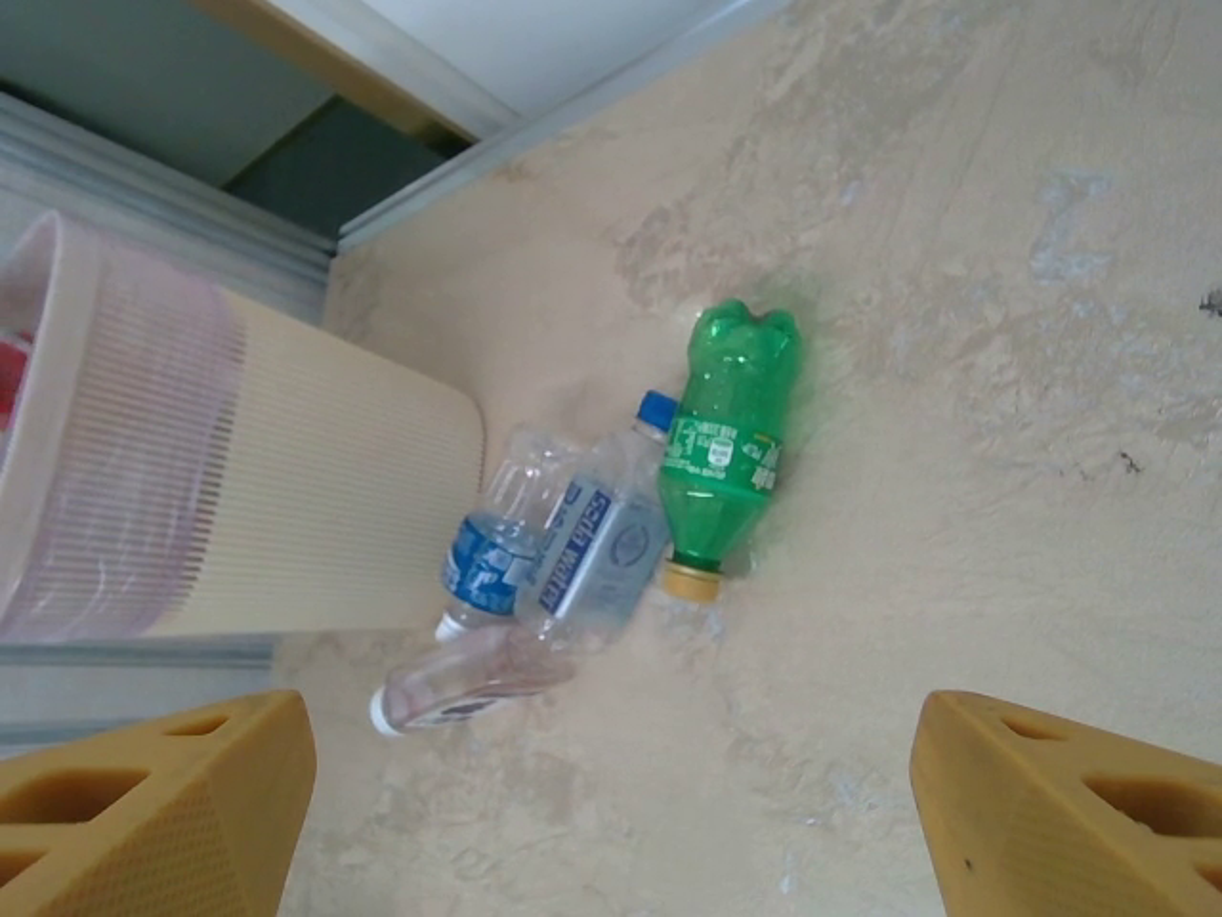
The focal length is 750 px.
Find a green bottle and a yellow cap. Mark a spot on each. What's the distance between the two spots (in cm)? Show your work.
Green bottle: at (728, 434), depth ≈ 38.2 cm
Yellow cap: at (690, 583), depth ≈ 39.3 cm
Offset across the image ≈ 8.0 cm
Depth offset = 39.3 - 38.2 = 1.1 cm
Straight-line distance = sqrt(offset across the image^2 + depth offset^2) = sqrt(8.0^2 + 1.1^2) = 8.1 cm
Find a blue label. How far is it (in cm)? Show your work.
Position in the image: (482, 574)
Edge pixels: (469, 602), (498, 545)
Size in the image = sqrt((498 - 469)^2 + (602 - 545)^2) = 64 px
True size ≈ 4.2 cm
Distance = focal length * true size / size in the image = 750 * 4.2 / 64 = 49.2 cm
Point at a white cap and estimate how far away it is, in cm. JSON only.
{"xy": [379, 721], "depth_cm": 53.5}
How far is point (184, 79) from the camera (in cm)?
284.6
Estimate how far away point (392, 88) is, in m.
0.74
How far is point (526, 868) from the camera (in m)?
0.48
